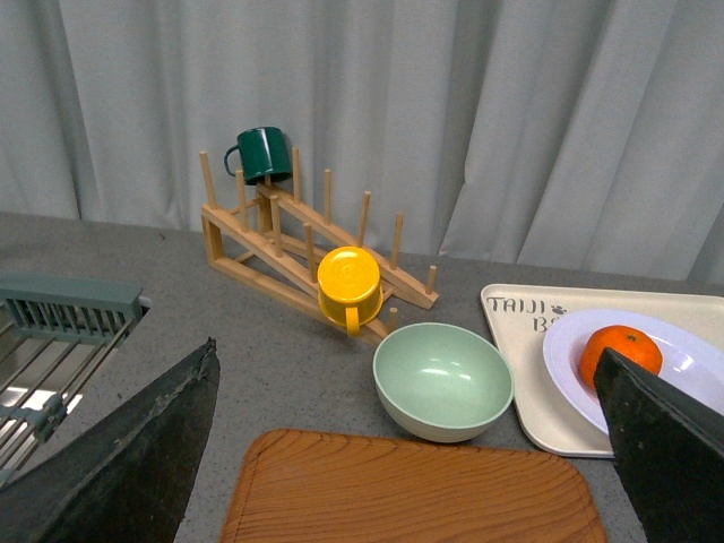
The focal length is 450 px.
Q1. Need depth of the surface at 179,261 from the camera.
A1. About 676 mm.

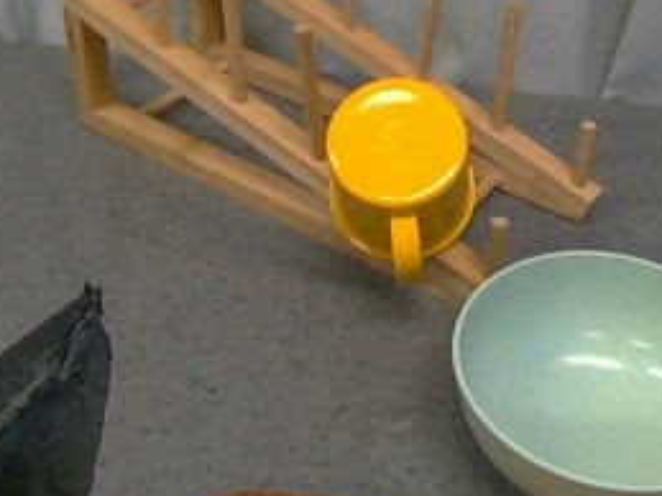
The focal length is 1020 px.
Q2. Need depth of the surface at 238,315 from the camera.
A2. About 538 mm.

